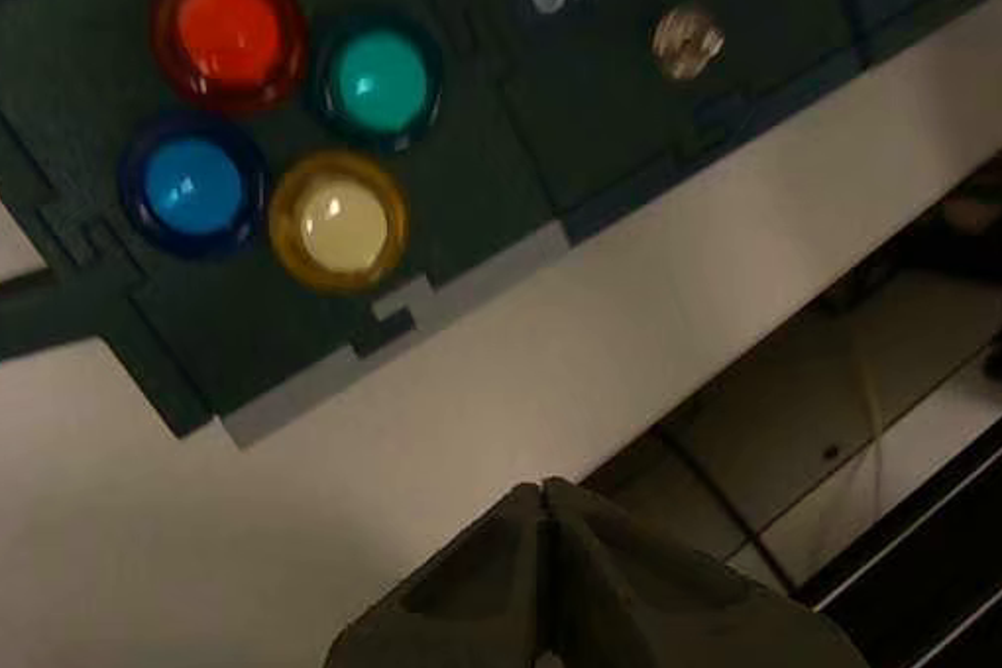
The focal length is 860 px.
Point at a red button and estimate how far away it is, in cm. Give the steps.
Position in the image: (230, 36)
Edge pixels: (154, 35), (305, 35)
Apparent span = 305 - 154 = 151 px
Real span ≈ 3.0 cm
Depth = focal length · real span / apparent span = 860 · 3.0 / 151 = 17.1 cm
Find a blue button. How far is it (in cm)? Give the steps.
Position in the image: (191, 175)
Edge pixels: (144, 187), (244, 187)
Apparent span = 244 - 144 = 100 px
Real span ≈ 2.0 cm
Depth = focal length · real span / apparent span = 860 · 2.0 / 100 = 17.2 cm
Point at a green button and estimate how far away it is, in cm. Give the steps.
Position in the image: (382, 77)
Edge pixels: (383, 30), (383, 132)
Apparent span = 132 - 30 = 102 px
Real span ≈ 2.1 cm
Depth = focal length · real span / apparent span = 860 · 2.1 / 102 = 17.7 cm
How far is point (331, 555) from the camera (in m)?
0.33
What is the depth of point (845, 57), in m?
0.23
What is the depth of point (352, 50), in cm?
18.0
